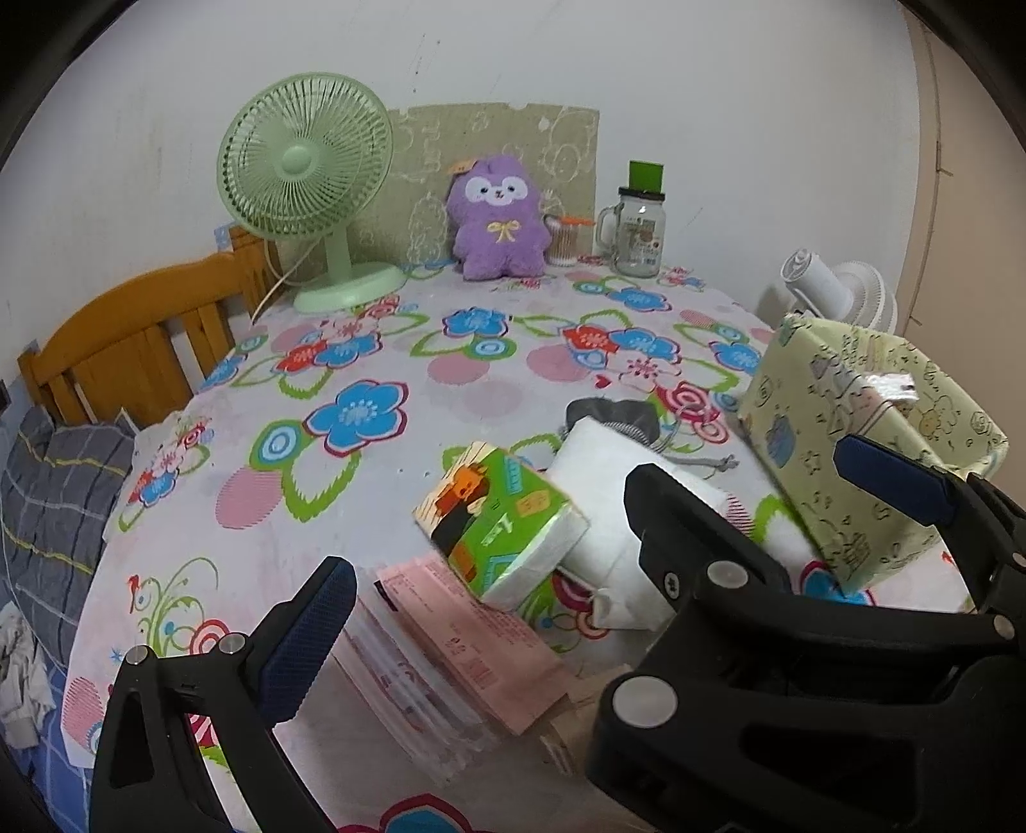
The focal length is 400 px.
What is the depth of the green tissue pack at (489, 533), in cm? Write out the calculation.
True size ~ 5.7 cm
Opposite edges: (456, 575), (540, 472)
Apparent size = sqrt((540 - 456)**2 + (575 - 472)**2) = 133 px
Distance = focal length * true size / apparent size = 400 * 5.7 / 133 = 17.1 cm
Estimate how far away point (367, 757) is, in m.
0.116
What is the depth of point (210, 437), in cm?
26.9
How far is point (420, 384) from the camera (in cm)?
31.8
